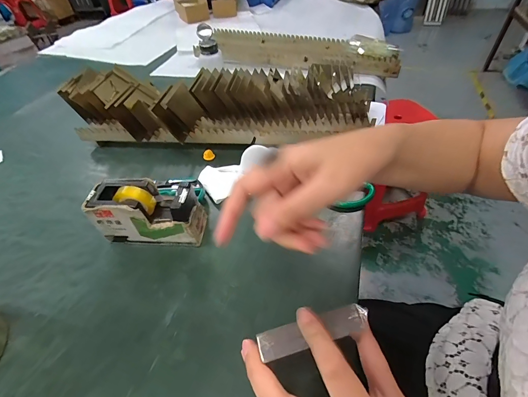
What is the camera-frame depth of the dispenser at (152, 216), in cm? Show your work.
Opposite edges: (81, 209), (207, 213)
True size parallel to the image plane ≈ 17.4 cm
Size in pixels = √((207 − 81)² + (213 − 209)²) = 126 px
Focal length ≈ 290 px
Depth = focal length × true size ÷ size in pixels = 290 × 17.4 ÷ 126 = 40.0 cm
